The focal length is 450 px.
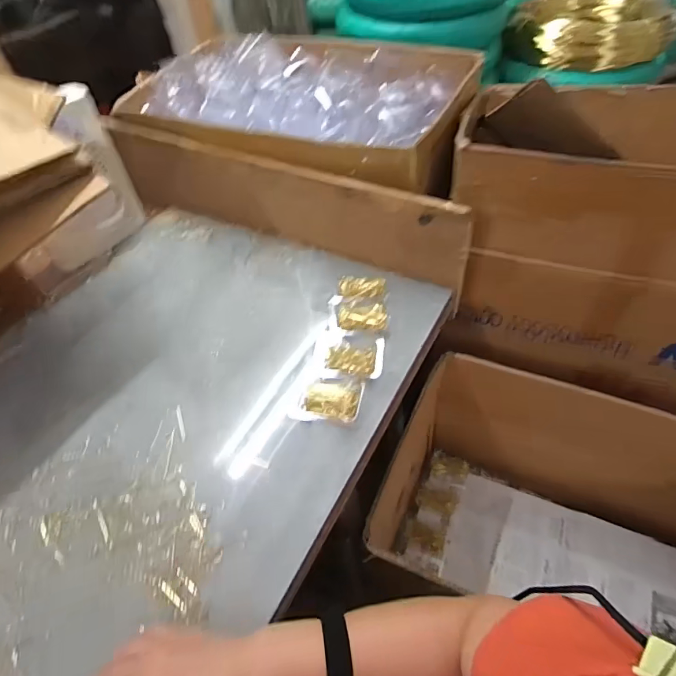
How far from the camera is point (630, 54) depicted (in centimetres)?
125.3

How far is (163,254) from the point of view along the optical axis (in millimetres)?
831

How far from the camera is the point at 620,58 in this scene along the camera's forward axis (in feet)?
4.159

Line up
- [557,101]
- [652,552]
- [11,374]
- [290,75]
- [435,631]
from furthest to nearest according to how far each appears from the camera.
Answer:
[290,75]
[652,552]
[11,374]
[557,101]
[435,631]

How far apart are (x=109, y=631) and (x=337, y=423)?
308 mm

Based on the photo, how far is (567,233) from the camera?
0.678 metres

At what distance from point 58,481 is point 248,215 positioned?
548 mm

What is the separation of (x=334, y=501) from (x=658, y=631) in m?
0.613

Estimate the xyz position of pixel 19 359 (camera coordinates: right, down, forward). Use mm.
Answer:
(-489, 32, 688)

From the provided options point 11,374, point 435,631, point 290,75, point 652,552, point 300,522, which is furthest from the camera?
point 290,75

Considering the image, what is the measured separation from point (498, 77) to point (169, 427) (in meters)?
1.352

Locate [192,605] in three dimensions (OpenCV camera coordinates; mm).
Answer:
(-144, 264, 442)

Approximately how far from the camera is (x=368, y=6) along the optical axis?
3.772 feet

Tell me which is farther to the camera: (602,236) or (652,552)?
(652,552)

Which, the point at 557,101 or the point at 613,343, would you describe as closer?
the point at 557,101

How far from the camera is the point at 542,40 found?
1330 mm

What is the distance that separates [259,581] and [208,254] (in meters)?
0.564

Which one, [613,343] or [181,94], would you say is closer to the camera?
[613,343]

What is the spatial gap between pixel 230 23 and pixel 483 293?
131.5 cm

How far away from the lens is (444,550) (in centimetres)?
82.4

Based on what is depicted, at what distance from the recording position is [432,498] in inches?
34.09

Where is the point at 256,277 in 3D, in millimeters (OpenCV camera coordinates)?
(-141, -105, 774)

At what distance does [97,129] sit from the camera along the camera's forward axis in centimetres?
77.9
